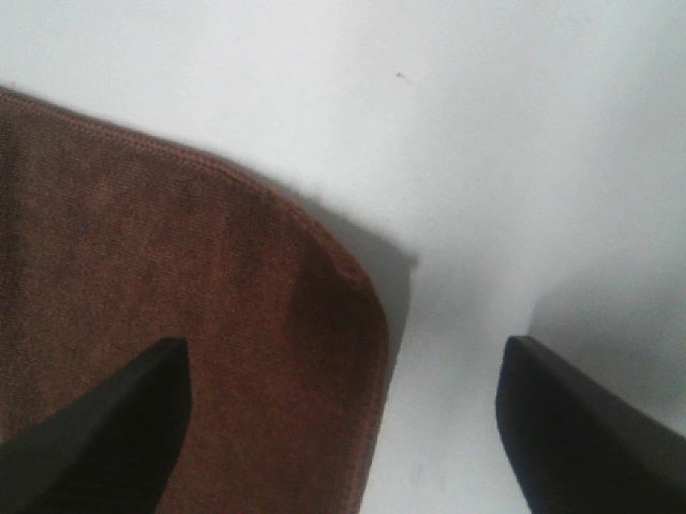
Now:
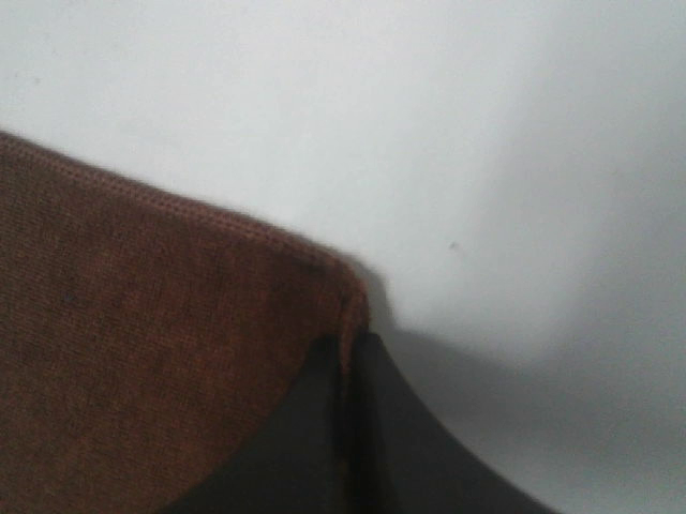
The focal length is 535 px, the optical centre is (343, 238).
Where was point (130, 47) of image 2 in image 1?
out of view
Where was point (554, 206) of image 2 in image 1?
[484, 26]
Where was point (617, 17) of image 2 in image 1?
out of view
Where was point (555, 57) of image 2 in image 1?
out of view
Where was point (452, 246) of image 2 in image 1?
[398, 77]
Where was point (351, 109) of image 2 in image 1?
out of view
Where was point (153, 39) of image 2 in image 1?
out of view
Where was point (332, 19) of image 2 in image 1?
out of view
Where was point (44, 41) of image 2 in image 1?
out of view
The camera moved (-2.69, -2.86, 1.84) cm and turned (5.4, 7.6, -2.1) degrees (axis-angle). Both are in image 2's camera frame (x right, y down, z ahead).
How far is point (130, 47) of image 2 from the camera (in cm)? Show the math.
Match in image 1: out of view, so can't triangulate
Depth ≈ 13.6 cm
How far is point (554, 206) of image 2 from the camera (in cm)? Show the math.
Match in image 1: (484, 26)
Lens distortion: small
Without the rotation = (484, 26) rotated by (-5.4, -7.6, 2.1) degrees = (413, 91)
Shift in x = 413 - 554 = -141 px
Pixels from centre = 413 - 343 = 70 px
Depth = (focal length * move right - pixels from centre * move ahead) / shift = (535 * (-2.69) - 70 * 1.84) / (-141) = (-1439.15 - 128.8) / (-141) = -1567.95 / (-141) = 11.1 cm
